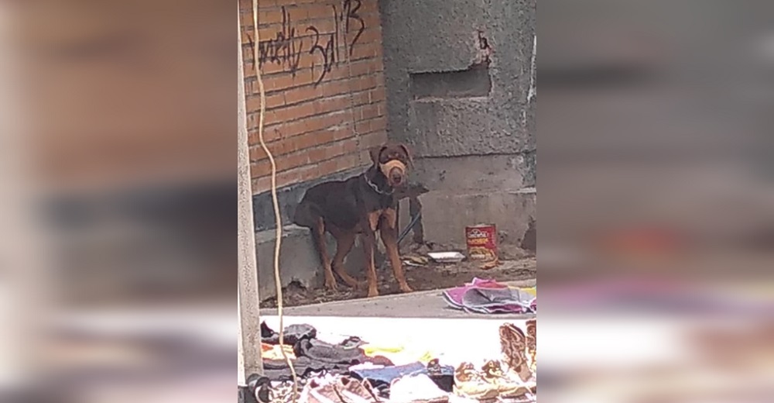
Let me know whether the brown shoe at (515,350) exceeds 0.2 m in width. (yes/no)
No.
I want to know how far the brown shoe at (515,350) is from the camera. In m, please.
Approx. 4.83 m.
